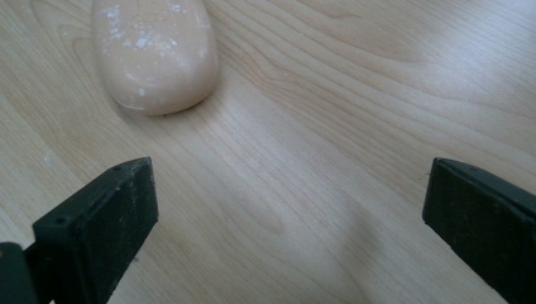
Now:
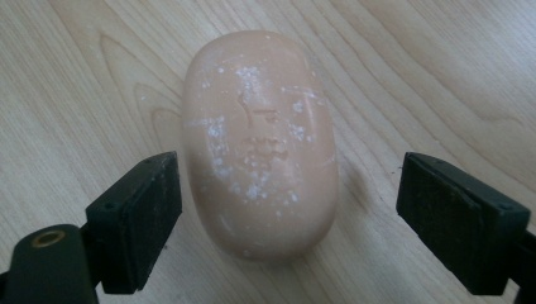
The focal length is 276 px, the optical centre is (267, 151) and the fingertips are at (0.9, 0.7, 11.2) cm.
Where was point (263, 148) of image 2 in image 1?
[148, 18]
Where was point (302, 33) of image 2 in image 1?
out of view
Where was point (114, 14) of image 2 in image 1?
out of view
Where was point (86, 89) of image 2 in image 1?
[15, 32]
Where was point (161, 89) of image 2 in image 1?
[81, 26]
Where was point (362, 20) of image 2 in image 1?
out of view
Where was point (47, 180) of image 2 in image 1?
out of view
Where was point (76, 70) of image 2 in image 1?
[8, 21]
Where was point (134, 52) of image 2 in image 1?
[59, 6]
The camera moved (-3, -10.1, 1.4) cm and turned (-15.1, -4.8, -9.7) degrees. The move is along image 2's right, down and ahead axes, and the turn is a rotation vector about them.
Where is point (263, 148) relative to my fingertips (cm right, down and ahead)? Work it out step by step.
In image 1: (148, 18)
Lens distortion: small
With the camera's turn undone = (148, 18) rotated by (15.1, 4.8, 9.7) degrees = (189, -102)
Parallax in y = -102 - 148 = -250 px
Pixels from centre = -102 - 151 = -253 px
Depth = (focal length * move down - pixels from centre * move ahead) / parallax = (276 * (-10.1) - (-253) * 1.4) / (-250) = (-2787.6 - (-354.2)) / (-250) = -2433.4 / (-250) = 9.7 cm
Right of the camera = (x - centre x) * depth / focal length = (263 - 267) * 9.7 / 276 = -0.1 cm
Down from the camera = (y - centre y) * depth / focal length = (148 - 151) * 9.7 / 276 = -0.1 cm
From the fingertips = (right, down, depth) - fingertips = (-0.1, -0.1, 9.7) - (0.9, 0.7, 11.2) = (-1.0, -0.8, -1.5) cm
Would the fingertips close on that exact spot? maybe
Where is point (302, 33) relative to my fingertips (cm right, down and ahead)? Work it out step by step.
In image 1: out of view, so can't triangulate
Depth by eye ≈ 13.3 cm
Right of the camera = (x - centre x) * depth / focal length = (302 - 267) * 13.3 / 276 = 1.7 cm
Down from the camera = (y - centre y) * depth / focal length = (33 - 151) * 13.3 / 276 = -5.7 cm
From the fingertips = (right, down, depth) - fingertips = (1.7, -5.7, 13.3) - (0.9, 0.7, 11.2) = (0.8, -6.4, 2.1) cm
Would the fingertips close on that exact spot? no
